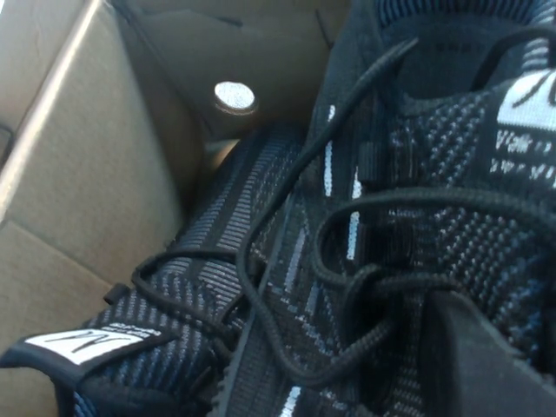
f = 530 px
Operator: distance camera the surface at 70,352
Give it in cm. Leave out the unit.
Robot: 16.5
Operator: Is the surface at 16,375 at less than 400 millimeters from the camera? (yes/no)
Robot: yes
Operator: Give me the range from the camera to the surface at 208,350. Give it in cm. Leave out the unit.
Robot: 18.9
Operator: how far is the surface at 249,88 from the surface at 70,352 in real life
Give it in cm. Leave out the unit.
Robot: 17.6
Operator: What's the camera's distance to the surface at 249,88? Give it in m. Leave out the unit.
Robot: 0.289
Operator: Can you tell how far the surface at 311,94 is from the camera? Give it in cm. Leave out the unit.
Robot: 28.6
